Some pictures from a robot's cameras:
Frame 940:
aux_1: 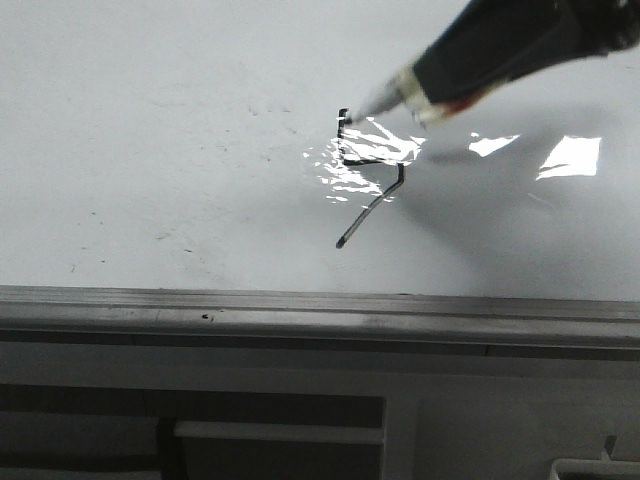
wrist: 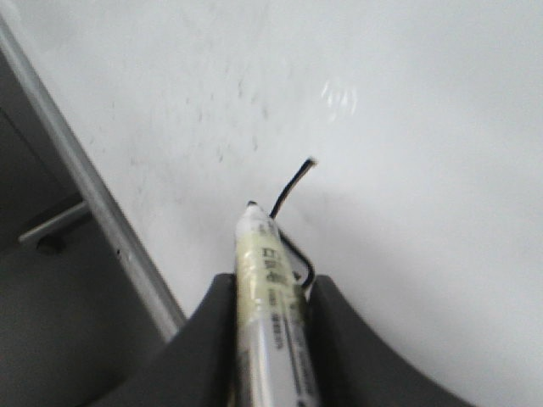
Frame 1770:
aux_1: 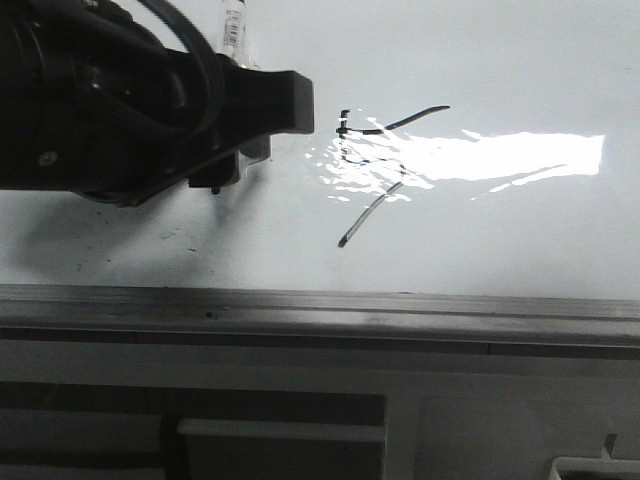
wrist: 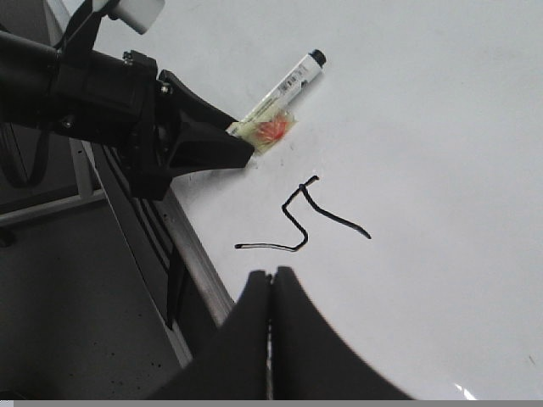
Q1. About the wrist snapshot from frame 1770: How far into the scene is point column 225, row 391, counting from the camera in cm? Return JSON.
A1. {"value_cm": 6.2}

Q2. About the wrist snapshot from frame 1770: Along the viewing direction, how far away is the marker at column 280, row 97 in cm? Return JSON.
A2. {"value_cm": 33.0}

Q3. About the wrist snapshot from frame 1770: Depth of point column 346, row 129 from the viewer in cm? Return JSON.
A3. {"value_cm": 31.0}

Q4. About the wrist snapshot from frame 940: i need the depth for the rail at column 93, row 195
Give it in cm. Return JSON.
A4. {"value_cm": 27.7}

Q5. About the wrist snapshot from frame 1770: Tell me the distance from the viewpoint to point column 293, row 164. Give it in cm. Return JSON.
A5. {"value_cm": 32.4}

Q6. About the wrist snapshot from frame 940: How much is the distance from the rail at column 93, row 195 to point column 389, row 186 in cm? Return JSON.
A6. {"value_cm": 20.1}

